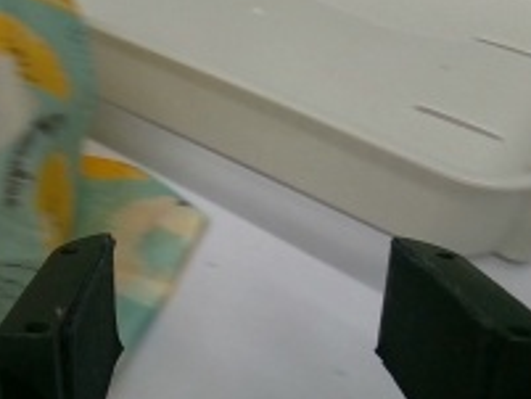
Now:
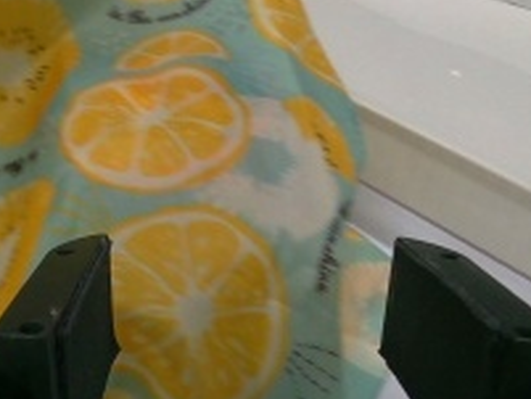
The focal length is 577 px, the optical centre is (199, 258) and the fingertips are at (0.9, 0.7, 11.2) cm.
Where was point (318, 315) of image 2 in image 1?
[11, 231]
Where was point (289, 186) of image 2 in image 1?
out of view
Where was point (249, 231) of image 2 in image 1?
out of view
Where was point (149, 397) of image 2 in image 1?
out of view
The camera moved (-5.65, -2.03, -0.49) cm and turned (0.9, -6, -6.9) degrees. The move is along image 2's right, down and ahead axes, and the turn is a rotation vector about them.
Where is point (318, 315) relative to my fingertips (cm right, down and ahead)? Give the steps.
Match in image 1: (11, 231)
Lens distortion: small
With the camera's turn undone = (11, 231) rotated by (-0.9, 6, 6.9) degrees = (80, 222)
Shift in x = 80 - 318 = -238 px
Pixels from centre = 80 - 199 = -119 px
Depth = (focal length × move right - pixels from centre × move ahead) / shift = (577 × (-5.65) - (-119) × (-0.49)) / (-238) = (-3260.05 - 58.31) / (-238) = -3318.36 / (-238) = 13.9 cm
Right of the camera = (x - centre x) × depth / focal length = (318 - 199) × 13.9 / 577 = 2.9 cm
Down from the camera = (y - centre y) × depth / focal length = (315 - 258) × 13.9 / 577 = 1.4 cm
From the fingertips = (right, down, depth) - fingertips = (2.9, 1.4, 13.9) - (0.9, 0.7, 11.2) = (2.0, 0.7, 2.7) cm
Between the fingers? no
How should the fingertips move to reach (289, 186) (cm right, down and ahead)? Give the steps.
Match in image 1: out of view, so can't triangulate
Depth ≈ 14.9 cm
Right of the camera = (x - centre x) × depth / focal length = (289 - 199) × 14.9 / 577 = 2.3 cm
Down from the camera = (y - centre y) × depth / focal length = (186 - 258) × 14.9 / 577 = -1.9 cm
From the fingertips = (right, down, depth) - fingertips = (2.3, -1.9, 14.9) - (0.9, 0.7, 11.2) = (1.4, -2.6, 3.7) cm
Between the fingers? no
